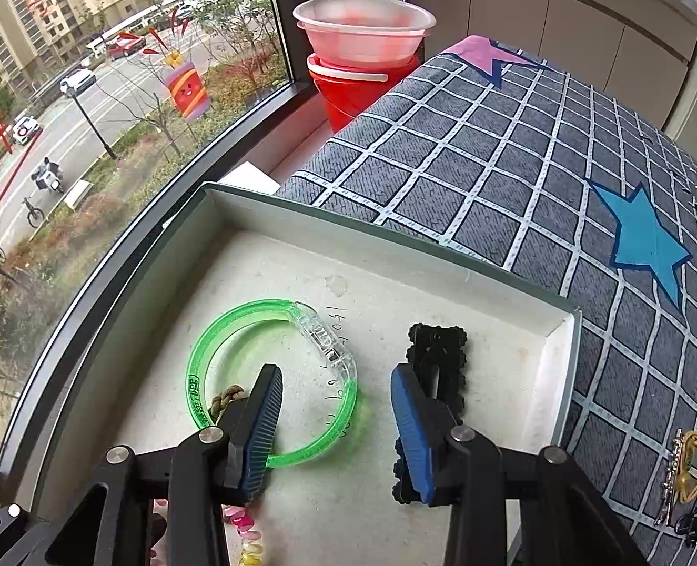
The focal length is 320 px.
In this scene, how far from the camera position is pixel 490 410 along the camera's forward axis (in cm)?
13.1

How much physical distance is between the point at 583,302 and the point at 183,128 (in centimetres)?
92.4

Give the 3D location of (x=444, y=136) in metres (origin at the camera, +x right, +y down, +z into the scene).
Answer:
(0.075, -0.114, 0.226)

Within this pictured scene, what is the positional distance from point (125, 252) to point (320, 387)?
782 millimetres

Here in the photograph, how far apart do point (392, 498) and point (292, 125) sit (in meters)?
1.109

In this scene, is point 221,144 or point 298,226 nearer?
point 298,226

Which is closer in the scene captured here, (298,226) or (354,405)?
(354,405)

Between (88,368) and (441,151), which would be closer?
(88,368)

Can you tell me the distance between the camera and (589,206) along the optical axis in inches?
7.43

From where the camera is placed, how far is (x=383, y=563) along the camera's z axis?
10.1 cm

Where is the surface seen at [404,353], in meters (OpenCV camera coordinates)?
(0.026, 0.033, 0.147)

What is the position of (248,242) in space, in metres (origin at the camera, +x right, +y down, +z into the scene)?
(-0.059, -0.024, 0.184)

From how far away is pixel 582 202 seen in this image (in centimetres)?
19.1

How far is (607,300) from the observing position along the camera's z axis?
0.153 metres

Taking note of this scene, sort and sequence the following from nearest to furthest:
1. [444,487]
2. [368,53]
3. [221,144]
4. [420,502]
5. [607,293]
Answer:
[444,487] < [420,502] < [607,293] < [368,53] < [221,144]

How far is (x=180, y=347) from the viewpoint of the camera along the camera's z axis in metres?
0.156

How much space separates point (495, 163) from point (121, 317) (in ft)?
0.854

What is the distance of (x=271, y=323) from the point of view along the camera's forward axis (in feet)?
0.518

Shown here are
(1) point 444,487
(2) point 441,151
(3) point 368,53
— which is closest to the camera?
(1) point 444,487

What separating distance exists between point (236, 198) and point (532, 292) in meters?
0.156

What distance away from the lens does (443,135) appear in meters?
0.227

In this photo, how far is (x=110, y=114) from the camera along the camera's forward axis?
516 mm

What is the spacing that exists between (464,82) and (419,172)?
16.4 centimetres
